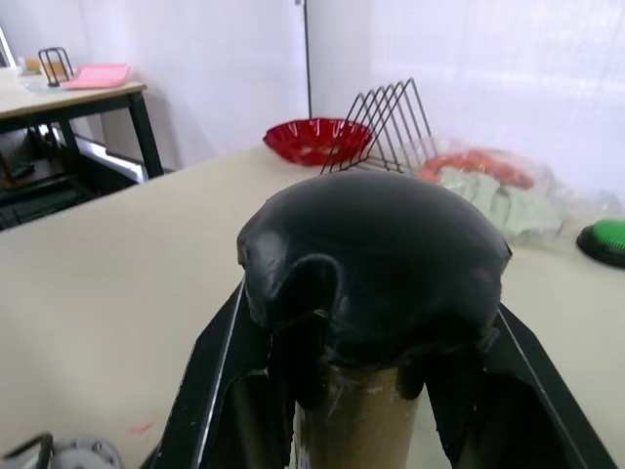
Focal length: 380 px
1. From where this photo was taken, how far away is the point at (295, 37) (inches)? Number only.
39.5
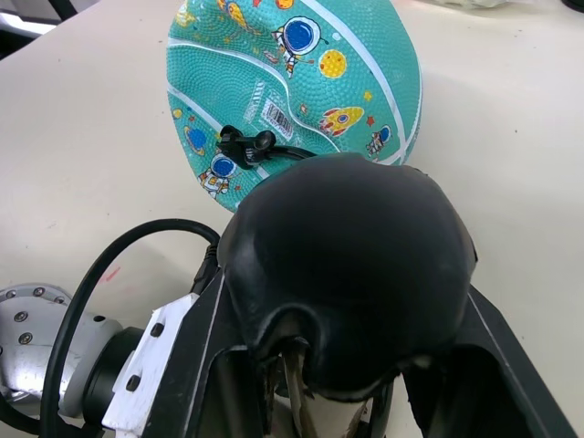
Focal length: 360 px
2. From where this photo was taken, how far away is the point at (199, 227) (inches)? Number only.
7.7
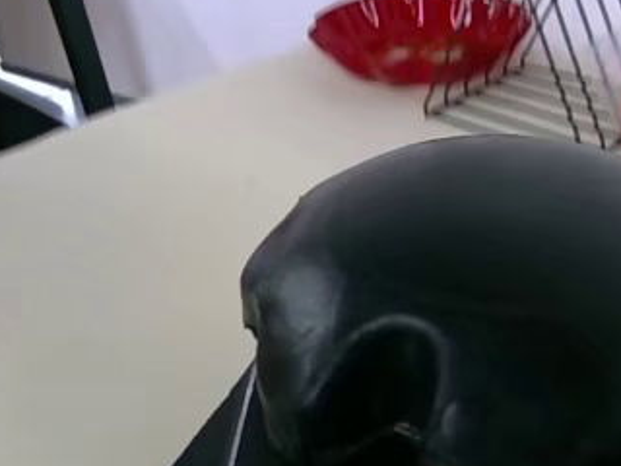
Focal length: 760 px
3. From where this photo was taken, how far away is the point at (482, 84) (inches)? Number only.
28.8
